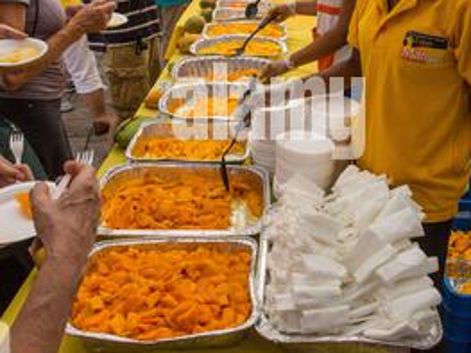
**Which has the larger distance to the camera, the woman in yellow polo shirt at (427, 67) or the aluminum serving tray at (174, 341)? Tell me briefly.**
The woman in yellow polo shirt is deeper.

